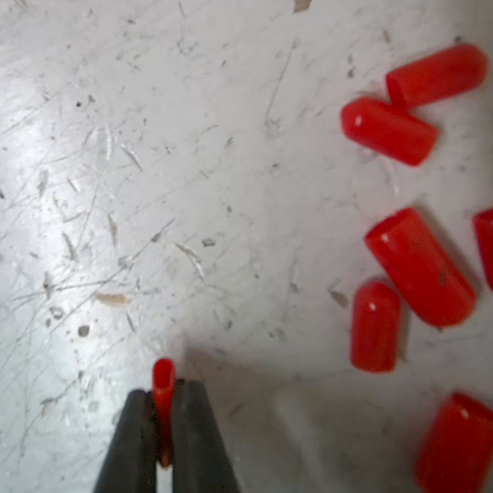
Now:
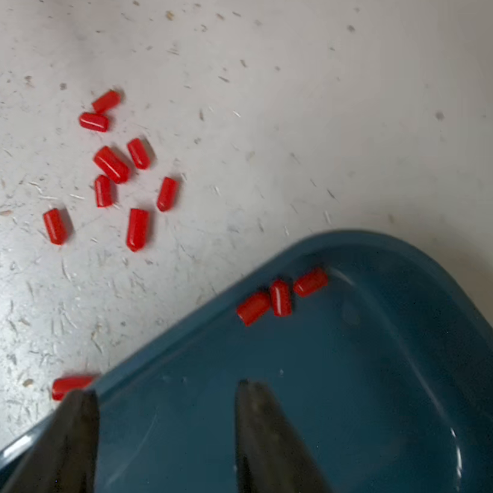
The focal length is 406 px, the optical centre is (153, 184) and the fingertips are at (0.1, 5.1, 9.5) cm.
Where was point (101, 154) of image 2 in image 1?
[391, 227]
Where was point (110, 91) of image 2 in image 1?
[446, 47]
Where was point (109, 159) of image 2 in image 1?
[411, 247]
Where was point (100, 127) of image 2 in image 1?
[398, 147]
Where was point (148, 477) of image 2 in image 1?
out of view
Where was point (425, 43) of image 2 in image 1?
out of view
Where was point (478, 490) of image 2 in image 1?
out of view
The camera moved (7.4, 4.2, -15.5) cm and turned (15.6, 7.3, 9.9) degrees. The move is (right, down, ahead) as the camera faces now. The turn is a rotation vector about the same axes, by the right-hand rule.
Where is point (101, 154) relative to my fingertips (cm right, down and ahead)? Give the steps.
In image 1: (391, 227)
Lens distortion: small
Corrected for the turn = (391, 227) rotated by (-15.6, -7.3, -9.9) degrees = (349, 300)
Parallax in x = 349 − 101 = 248 px
Pixels from centre = 349 − 153 = 196 px
Depth = (focal length × move right − pixels from centre × move ahead) ÷ parallax = (406 × 7.4 − 196 × (-15.5)) ÷ 248 = (3004.4 − (-3038)) ÷ 248 = 6042.4 ÷ 248 = 24.4 cm
Right of the camera = (x − centre x) × depth ÷ focal length = (101 − 153) × 24.4 ÷ 406 = -3.1 cm
Down from the camera = (y − centre y) × depth ÷ focal length = (154 − 184) × 24.4 ÷ 406 = -1.8 cm
Offset = (right, down, depth) − fingertips = (-3.1, -1.8, 24.4) − (0.1, 5.1, 9.5) = (-3.2, -6.9, 14.9) cm
Between the fingers? no
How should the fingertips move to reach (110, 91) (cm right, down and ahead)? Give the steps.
In image 1: (446, 47)
Lens distortion: small
Corrected for the turn = (446, 47) rotated by (-15.6, -7.3, -9.9) degrees = (344, 130)
Parallax in x = 344 − 110 = 234 px
Pixels from centre = 344 − 153 = 191 px
Depth = (focal length × move right − pixels from centre × move ahead) ÷ parallax = (406 × 7.4 − 191 × (-15.5)) ÷ 234 = (3004.4 − (-2960.5)) ÷ 234 = 5964.9 ÷ 234 = 25.5 cm
Right of the camera ≈ -2.7 cm
Down from the camera ≈ -5.5 cm
Offset = (right, down, depth) − fingertips = (-2.7, -5.5, 25.5) − (0.1, 5.1, 9.5) = (-2.8, -10.6, 16.0) cm
Between the fingers? no
